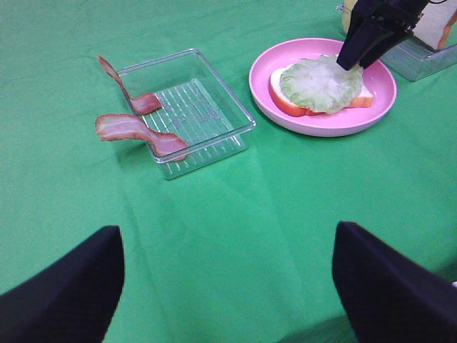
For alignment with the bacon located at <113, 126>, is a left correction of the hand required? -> yes
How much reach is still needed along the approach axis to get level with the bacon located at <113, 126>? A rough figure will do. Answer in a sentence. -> The bacon located at <113, 126> is 29 centimetres ahead.
